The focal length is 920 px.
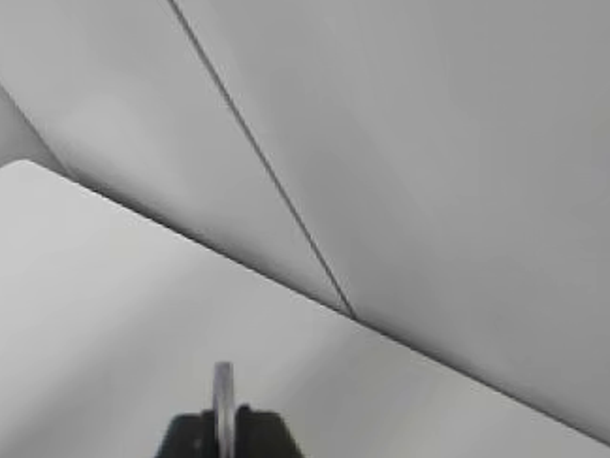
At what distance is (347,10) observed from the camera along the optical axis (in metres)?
0.251

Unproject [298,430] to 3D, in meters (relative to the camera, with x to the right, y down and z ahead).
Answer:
(-0.003, 0.084, 0.382)

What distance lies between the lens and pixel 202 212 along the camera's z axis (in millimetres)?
494

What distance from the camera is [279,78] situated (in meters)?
0.310

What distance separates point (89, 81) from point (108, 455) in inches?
7.77

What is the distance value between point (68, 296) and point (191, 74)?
222 mm

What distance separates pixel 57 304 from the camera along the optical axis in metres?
0.538

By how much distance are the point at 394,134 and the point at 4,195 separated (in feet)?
1.564

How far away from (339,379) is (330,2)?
0.611ft

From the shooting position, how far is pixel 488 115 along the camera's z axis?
239 millimetres

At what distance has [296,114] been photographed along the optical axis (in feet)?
1.045

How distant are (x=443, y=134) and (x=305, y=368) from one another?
0.174m

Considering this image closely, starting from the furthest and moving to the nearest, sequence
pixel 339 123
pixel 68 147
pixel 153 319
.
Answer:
pixel 68 147, pixel 153 319, pixel 339 123

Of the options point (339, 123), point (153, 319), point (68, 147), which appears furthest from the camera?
point (68, 147)

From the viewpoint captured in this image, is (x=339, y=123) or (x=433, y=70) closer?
(x=433, y=70)

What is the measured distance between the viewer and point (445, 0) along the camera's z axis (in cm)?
21.9

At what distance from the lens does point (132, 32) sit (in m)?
0.384

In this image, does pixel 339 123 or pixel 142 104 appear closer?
pixel 339 123

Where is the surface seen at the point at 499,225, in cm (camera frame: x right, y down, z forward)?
(5.6, -0.1, 27.3)

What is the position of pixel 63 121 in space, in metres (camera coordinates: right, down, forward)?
(-0.161, -0.071, 0.609)

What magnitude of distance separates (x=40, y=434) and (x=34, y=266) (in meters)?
0.155

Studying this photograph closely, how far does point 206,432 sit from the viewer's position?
0.354 ft
